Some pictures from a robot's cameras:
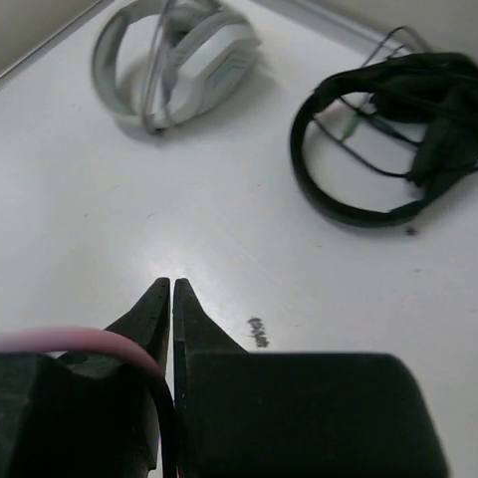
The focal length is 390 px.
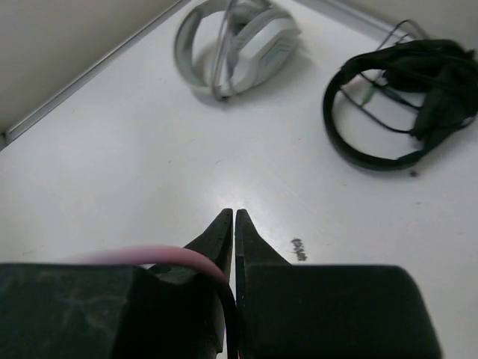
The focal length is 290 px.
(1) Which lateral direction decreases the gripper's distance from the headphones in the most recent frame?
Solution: Right.
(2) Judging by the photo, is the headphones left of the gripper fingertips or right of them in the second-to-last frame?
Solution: Right.
